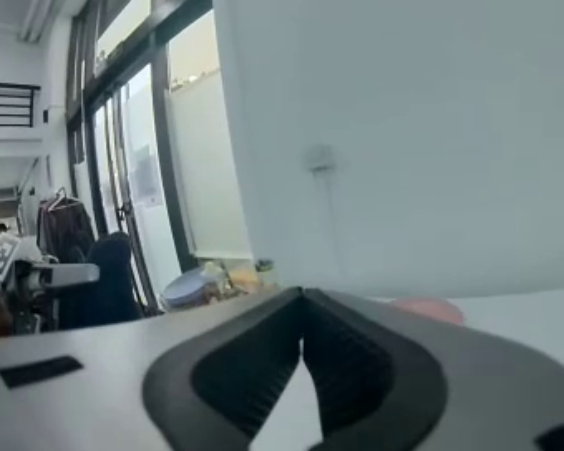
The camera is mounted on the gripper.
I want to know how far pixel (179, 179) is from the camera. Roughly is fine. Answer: ~1.8 metres
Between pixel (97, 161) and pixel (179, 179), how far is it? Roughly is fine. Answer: ~1.8 metres
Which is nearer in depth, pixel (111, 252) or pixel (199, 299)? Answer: pixel (111, 252)
